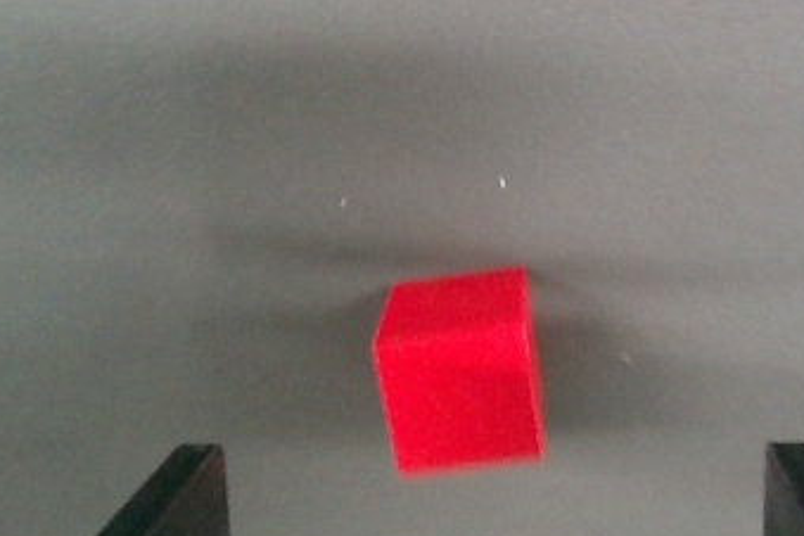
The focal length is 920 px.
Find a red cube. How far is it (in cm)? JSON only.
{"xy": [454, 349], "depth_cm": 20.0}
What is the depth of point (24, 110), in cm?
22.5
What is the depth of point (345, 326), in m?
0.242
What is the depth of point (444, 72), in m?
0.226
